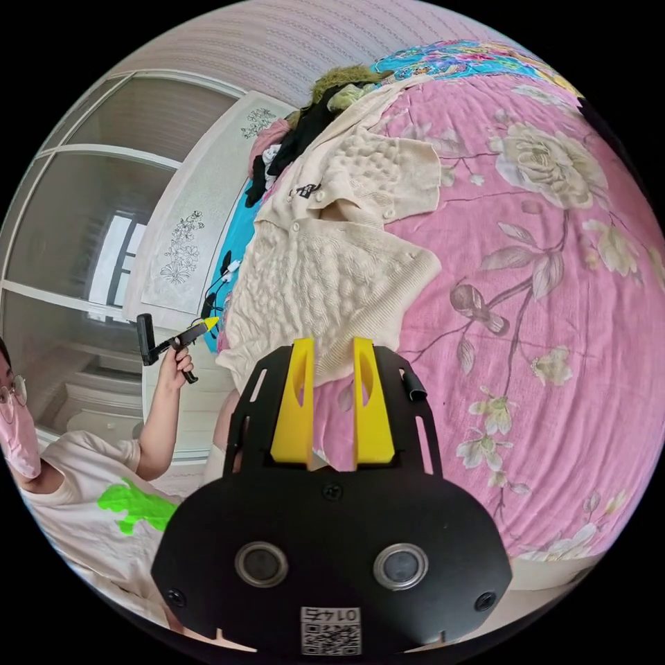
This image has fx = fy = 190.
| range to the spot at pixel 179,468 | 862 millimetres. |
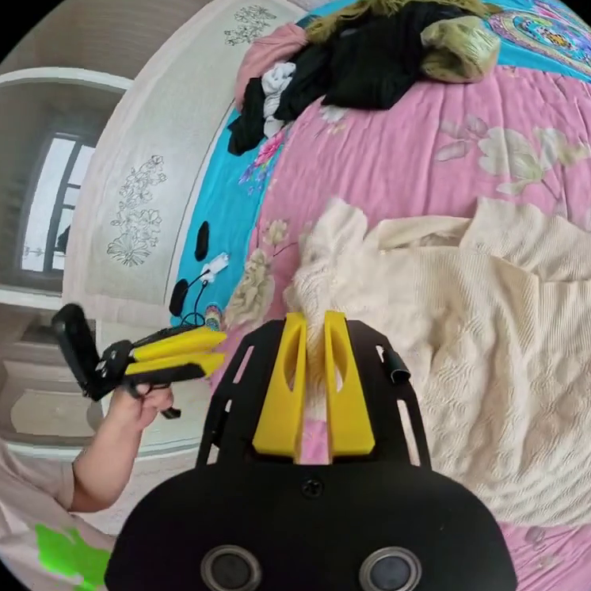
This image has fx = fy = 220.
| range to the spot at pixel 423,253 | 190 millimetres. |
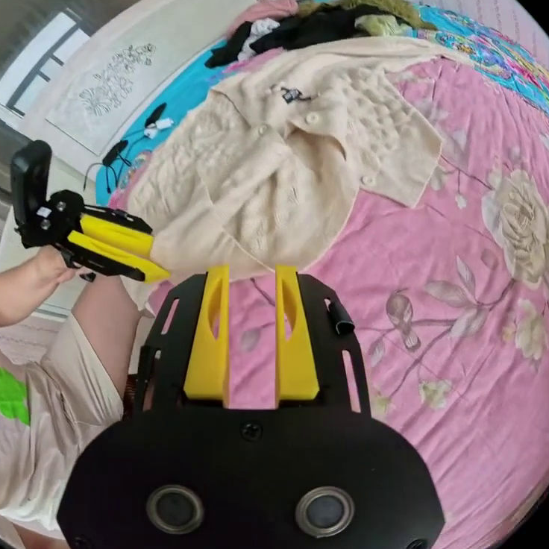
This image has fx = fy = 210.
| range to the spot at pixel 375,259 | 195 millimetres. |
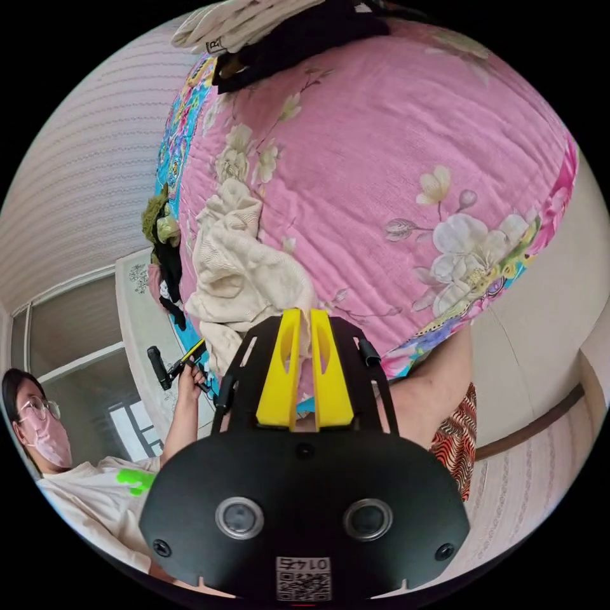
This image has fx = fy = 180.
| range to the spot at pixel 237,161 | 239 millimetres. |
